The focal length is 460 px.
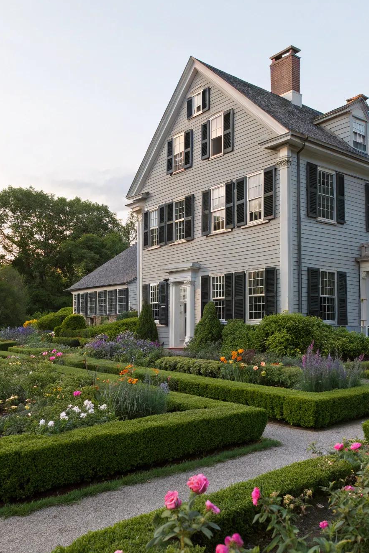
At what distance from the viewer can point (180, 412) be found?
20.3 ft

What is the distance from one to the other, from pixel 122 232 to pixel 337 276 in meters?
44.4

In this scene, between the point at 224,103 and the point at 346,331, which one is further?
the point at 224,103

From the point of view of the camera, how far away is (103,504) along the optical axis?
4.34 meters

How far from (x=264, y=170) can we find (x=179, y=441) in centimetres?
1129

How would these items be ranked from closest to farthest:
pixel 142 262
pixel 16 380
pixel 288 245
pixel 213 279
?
pixel 16 380 < pixel 288 245 < pixel 213 279 < pixel 142 262

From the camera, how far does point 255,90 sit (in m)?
17.7

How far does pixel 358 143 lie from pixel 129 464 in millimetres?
16284

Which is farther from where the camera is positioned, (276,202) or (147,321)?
(147,321)

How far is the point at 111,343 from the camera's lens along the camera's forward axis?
15140mm

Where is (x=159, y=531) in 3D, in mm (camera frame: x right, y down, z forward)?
(-117, 1182, 2111)

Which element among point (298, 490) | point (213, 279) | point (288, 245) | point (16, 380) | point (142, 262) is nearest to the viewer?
point (298, 490)

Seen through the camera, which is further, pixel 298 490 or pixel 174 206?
pixel 174 206

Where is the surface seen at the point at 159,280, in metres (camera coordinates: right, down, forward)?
(-1.07, 0.18, 19.76)

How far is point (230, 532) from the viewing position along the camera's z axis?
3.34 metres

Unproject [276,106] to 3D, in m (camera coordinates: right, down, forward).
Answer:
(3.36, -6.22, 17.00)

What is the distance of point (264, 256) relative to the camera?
1499 cm

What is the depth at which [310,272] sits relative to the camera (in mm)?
14543

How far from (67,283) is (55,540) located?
164ft

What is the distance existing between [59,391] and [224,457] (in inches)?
110

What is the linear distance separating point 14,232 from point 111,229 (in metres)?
11.4

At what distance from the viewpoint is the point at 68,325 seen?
2623 cm

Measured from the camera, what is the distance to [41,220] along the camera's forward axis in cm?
5261
